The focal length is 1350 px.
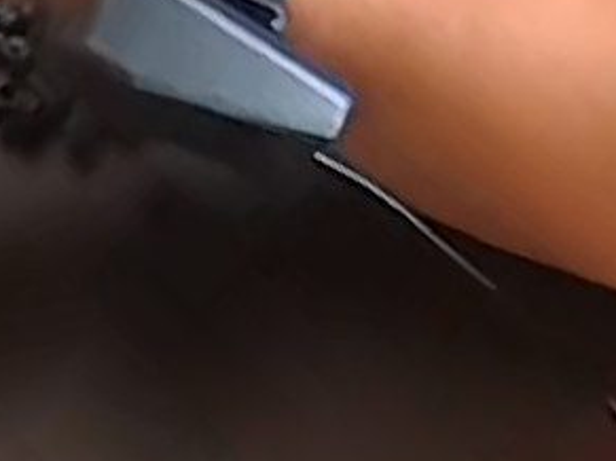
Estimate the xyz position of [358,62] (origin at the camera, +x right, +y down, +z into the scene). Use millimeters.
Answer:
(12, -40, 332)

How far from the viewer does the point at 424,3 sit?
328mm

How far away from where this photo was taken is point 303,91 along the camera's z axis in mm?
314

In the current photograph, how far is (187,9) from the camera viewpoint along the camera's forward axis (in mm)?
296

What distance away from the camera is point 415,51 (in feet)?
1.083

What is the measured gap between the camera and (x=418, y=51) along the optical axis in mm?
330

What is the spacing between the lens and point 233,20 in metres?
0.303

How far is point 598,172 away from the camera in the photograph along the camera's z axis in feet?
1.117

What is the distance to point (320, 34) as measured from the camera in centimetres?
32.8

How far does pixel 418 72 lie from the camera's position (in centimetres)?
33.2
